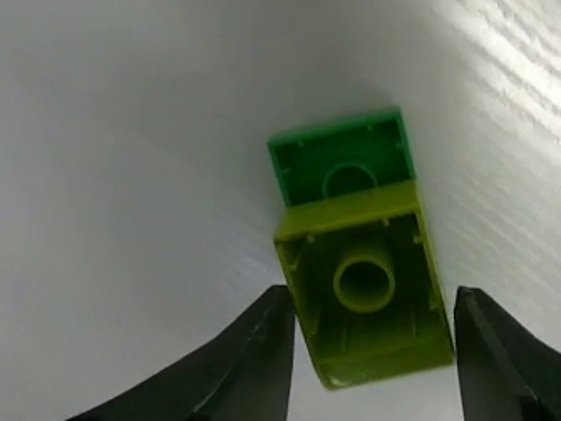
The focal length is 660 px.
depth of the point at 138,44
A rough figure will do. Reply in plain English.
The point at 138,44 appears at a camera distance of 0.16 m.
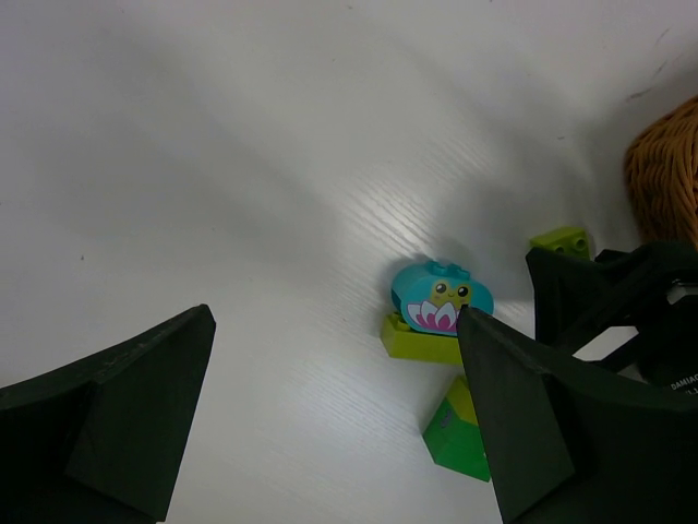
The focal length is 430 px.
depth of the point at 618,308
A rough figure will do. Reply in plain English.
The point at 618,308 appears at a camera distance of 0.20 m.
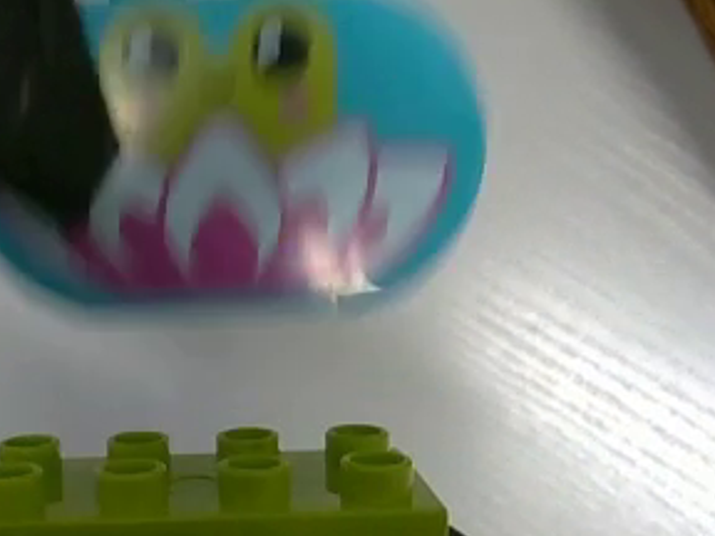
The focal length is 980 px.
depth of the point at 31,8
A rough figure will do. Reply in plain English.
The point at 31,8 appears at a camera distance of 0.10 m.
